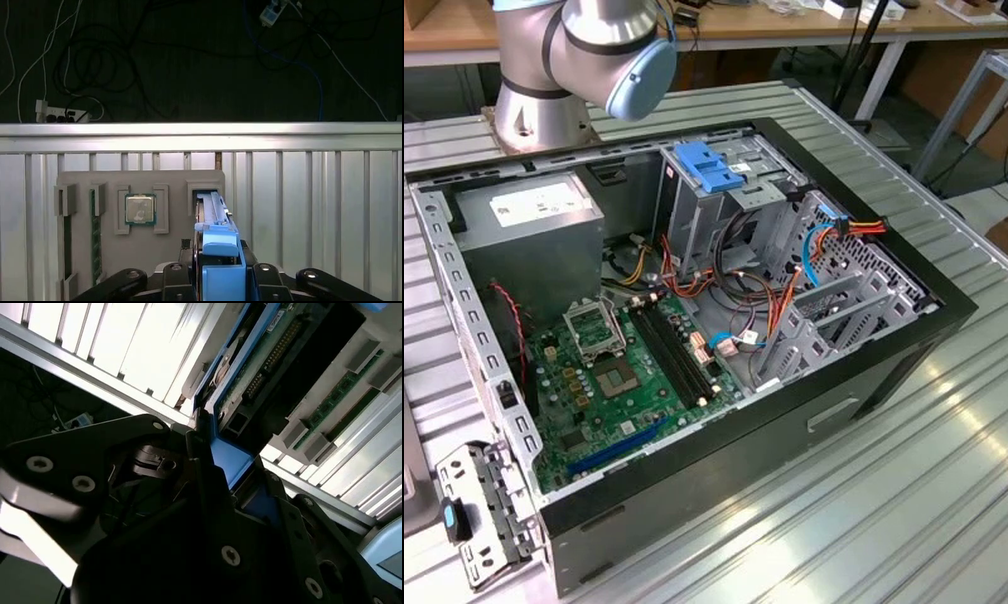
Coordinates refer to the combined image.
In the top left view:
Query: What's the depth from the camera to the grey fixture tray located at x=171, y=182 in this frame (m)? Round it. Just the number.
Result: 0.31
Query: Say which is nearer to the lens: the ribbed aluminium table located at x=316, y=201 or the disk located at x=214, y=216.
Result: disk
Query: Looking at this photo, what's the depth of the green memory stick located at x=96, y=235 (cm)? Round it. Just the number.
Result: 30
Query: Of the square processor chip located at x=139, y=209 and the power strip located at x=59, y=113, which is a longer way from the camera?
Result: power strip
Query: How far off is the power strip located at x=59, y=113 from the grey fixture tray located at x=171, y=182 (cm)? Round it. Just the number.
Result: 103
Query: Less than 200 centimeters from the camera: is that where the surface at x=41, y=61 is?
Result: yes
